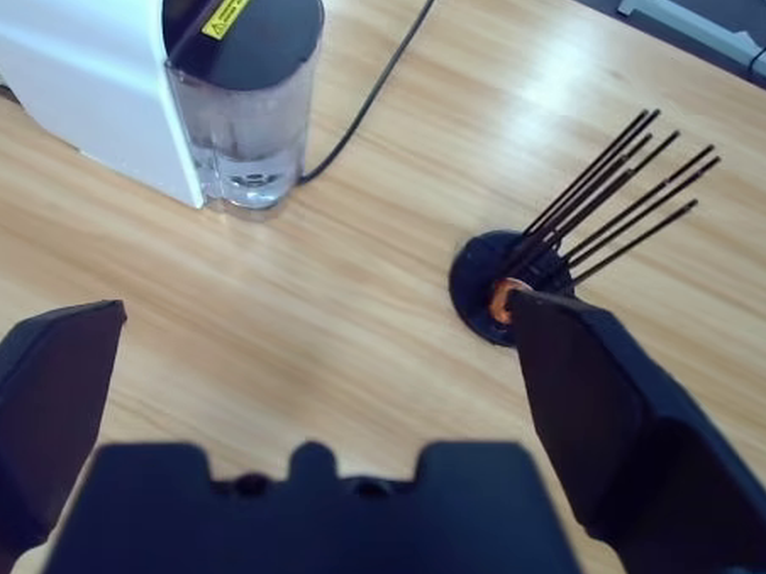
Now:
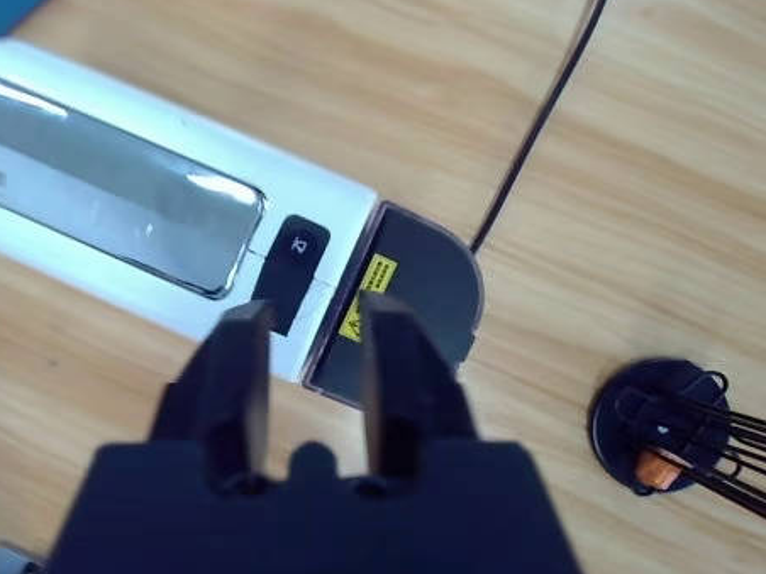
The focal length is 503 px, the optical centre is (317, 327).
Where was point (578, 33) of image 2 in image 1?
[424, 3]
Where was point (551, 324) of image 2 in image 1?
[413, 199]
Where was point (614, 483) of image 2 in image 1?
[476, 337]
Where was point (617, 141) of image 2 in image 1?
[459, 74]
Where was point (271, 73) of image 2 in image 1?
hidden
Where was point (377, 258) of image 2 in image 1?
out of view
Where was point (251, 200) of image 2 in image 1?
out of view
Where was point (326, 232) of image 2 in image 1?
out of view
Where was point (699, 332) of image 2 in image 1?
[536, 214]
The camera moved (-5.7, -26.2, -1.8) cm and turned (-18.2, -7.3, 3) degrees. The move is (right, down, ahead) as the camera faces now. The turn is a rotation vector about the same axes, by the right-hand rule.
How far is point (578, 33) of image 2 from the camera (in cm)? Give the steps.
Same point in image 1: (424, 3)
Lens distortion: small
Without the rotation = (424, 3) rotated by (18.2, 7.3, -3) degrees = (515, -329)
Shift in y = -329 - 33 = -362 px
Pixels from centre = -329 - 327 = -656 px
Depth = (focal length * move down - pixels from centre * move ahead) / shift = (503 * (-26.2) - (-656) * (-1.8)) / (-362) = (-13178.6 - 1180.8) / (-362) = -14359.4 / (-362) = 39.7 cm
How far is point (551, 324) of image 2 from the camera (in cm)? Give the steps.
Same point in image 1: (413, 199)
Lens distortion: small
Without the rotation = (413, 199) rotated by (18.2, 7.3, -3) degrees = (490, -10)
Shift in y = -10 - 324 = -334 px
Pixels from centre = -10 - 327 = -337 px
Depth = (focal length * move down - pixels from centre * move ahead) / shift = (503 * (-26.2) - (-337) * (-1.8)) / (-334) = (-13178.6 - 606.6) / (-334) = -13785.2 / (-334) = 41.3 cm
